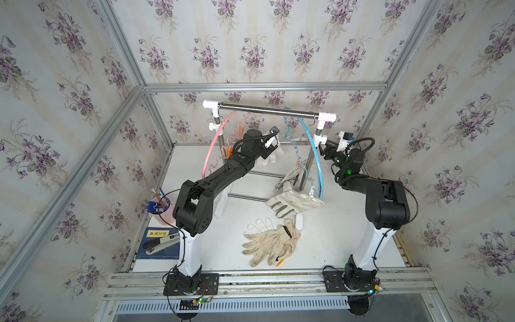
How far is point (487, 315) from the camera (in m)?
0.583
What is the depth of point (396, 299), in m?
0.722
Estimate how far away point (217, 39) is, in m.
0.837
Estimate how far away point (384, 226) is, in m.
0.562
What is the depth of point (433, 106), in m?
0.768
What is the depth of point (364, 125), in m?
1.168
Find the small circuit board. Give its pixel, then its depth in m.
(194, 305), 0.732 m
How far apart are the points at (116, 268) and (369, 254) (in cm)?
95.0
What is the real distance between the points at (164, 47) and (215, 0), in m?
0.291
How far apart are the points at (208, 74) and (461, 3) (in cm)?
97.7
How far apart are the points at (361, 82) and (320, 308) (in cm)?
100.9
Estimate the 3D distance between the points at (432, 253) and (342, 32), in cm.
96.8
